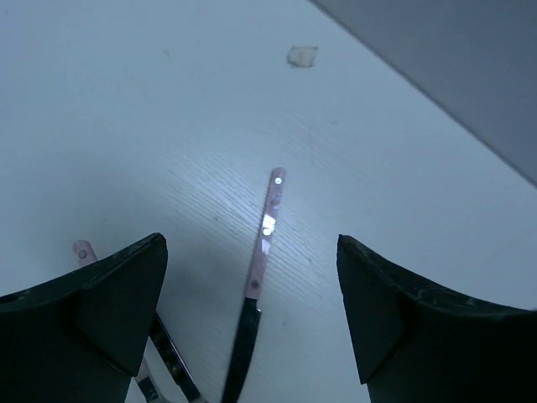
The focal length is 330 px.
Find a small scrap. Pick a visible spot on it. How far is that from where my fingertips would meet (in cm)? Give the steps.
Where the fingertips would meet: at (250, 241), depth: about 14.9 cm
Small scrap: at (302, 56), depth: about 30.2 cm
Forward = object depth - fingertip depth = 30.2 - 14.9 = 15.3 cm
Right of the fingertips: about 4.2 cm
Down from the fingertips: about -15.3 cm
Straight-line distance = sqrt(forward^2 + right^2 + down^2) = sqrt(15.3^2 + 4.2^2 + (-15.3)^2) = 22.0 cm
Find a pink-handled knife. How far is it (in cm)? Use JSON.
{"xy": [258, 256], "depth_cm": 28.5}
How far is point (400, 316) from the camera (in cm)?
7.8
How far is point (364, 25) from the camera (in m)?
0.303
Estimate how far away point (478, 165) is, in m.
0.321
